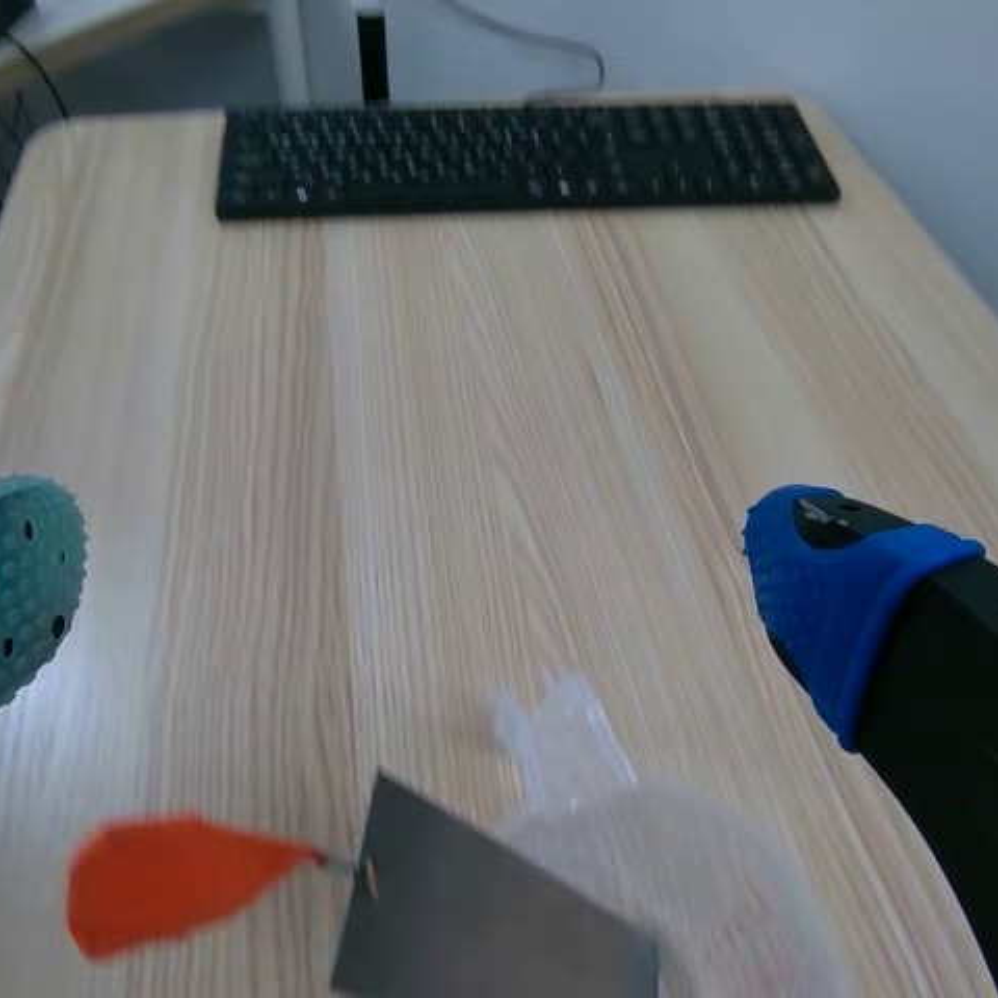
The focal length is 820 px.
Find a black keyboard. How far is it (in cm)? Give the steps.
Position in the image: (520, 156)
Edges: (222, 163), (816, 147)
Apparent size = √((816 - 222)² + (163 - 147)²) = 594 px
True size ≈ 41.7 cm
Distance = focal length × true size / apparent size = 820 × 41.7 / 594 = 57.6 cm
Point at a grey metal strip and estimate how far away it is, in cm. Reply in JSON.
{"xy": [489, 924], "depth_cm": 27.2}
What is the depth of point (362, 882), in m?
0.28
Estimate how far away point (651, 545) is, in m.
0.37
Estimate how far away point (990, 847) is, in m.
0.07
